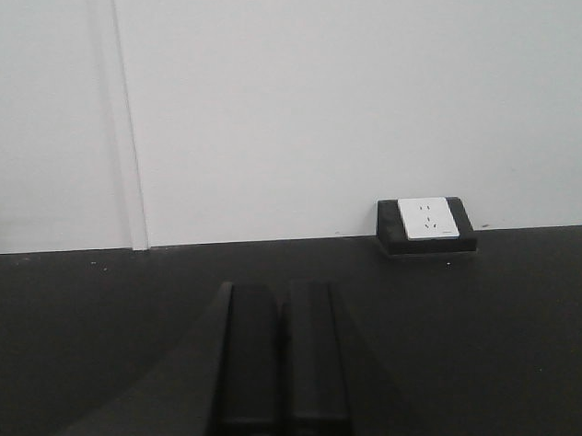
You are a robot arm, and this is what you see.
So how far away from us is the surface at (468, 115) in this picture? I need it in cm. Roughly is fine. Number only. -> 77
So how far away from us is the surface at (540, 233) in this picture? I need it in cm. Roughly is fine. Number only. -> 83
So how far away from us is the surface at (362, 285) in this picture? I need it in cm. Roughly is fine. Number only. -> 67
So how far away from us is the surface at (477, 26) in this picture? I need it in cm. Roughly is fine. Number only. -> 73
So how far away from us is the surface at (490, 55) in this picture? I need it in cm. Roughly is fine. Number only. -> 74
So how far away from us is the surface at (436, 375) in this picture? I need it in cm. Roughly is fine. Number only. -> 48
